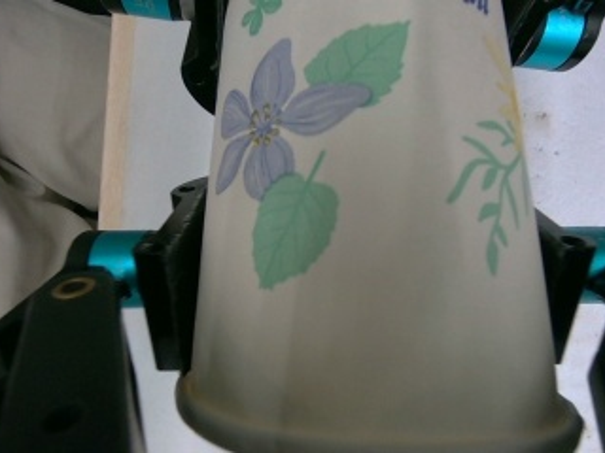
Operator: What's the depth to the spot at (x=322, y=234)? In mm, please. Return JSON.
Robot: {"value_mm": 66}
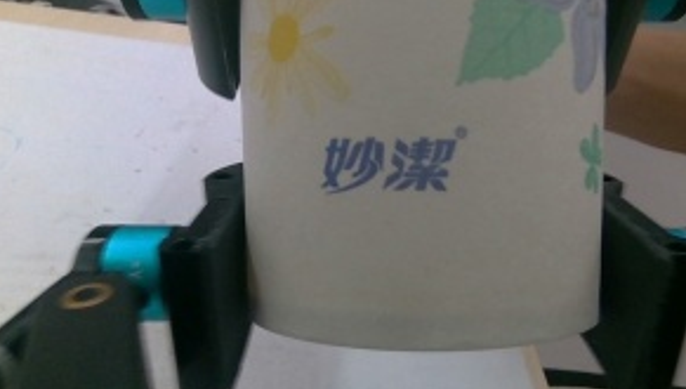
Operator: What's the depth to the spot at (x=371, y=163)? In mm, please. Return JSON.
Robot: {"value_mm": 67}
